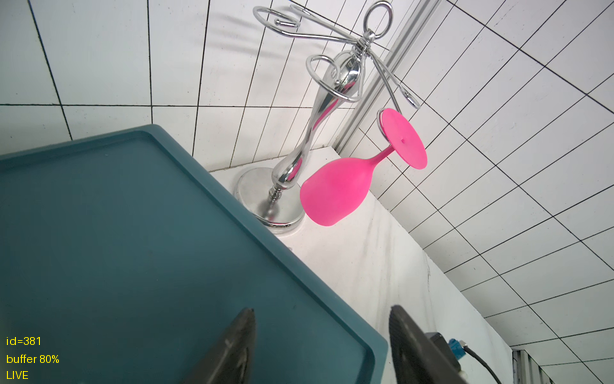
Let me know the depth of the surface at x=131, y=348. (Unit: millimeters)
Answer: 83 millimeters
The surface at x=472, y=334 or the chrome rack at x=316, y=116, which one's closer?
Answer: the chrome rack at x=316, y=116
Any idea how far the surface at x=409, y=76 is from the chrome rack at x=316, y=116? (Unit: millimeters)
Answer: 373 millimeters
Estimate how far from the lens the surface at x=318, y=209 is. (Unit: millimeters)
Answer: 309 millimeters
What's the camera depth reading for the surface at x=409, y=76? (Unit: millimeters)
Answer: 529 millimeters
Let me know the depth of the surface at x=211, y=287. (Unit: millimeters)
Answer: 106 millimeters
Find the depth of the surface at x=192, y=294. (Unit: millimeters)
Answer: 101 millimeters
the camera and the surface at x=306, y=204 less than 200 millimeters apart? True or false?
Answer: false
